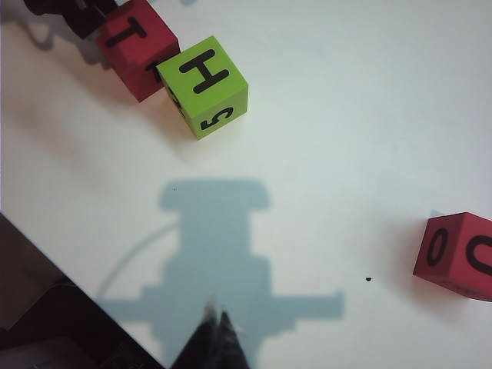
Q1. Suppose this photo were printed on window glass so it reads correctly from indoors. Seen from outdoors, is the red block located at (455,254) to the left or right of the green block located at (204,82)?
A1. left

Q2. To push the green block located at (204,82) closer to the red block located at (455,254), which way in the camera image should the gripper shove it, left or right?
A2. right

